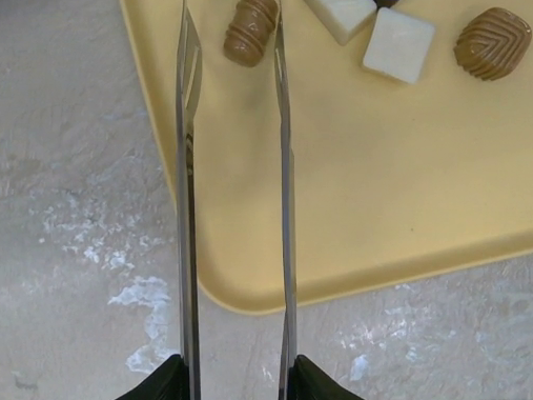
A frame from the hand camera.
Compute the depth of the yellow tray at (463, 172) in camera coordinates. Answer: 0.233m
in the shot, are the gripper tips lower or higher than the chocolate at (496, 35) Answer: lower
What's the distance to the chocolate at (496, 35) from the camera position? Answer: 0.207m
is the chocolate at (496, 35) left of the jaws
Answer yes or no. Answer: no
